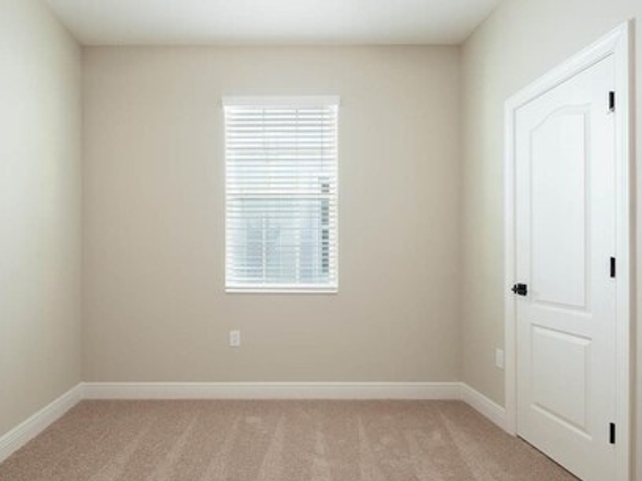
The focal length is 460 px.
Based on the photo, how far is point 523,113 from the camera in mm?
2982

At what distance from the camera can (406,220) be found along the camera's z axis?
3748 mm

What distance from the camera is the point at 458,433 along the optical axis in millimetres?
2998

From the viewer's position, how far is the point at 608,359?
86.8 inches

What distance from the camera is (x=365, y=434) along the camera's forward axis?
2.93 meters

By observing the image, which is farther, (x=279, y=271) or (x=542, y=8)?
(x=279, y=271)

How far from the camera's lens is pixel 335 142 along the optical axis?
12.3 ft

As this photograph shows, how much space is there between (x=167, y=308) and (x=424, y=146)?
2.44 meters

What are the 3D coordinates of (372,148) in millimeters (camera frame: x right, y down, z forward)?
(395, -732, 3748)

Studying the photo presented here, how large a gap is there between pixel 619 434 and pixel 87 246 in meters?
3.62

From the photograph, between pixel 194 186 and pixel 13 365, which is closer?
pixel 13 365

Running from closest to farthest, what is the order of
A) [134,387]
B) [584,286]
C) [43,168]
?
1. [584,286]
2. [43,168]
3. [134,387]

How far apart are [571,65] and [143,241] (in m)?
3.05

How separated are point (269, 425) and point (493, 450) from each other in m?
1.40

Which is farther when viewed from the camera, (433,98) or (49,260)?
(433,98)

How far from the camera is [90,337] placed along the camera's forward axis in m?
3.54

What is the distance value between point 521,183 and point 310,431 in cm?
208

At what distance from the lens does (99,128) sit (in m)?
3.59

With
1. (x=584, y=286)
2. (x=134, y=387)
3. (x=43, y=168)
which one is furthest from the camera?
(x=134, y=387)

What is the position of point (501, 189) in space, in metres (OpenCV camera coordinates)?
(1.21, -0.34, 3.22)

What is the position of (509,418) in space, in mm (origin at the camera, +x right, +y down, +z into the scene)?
(1208, 1163, 3023)

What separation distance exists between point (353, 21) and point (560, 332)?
2471 mm

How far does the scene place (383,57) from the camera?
3.77 metres
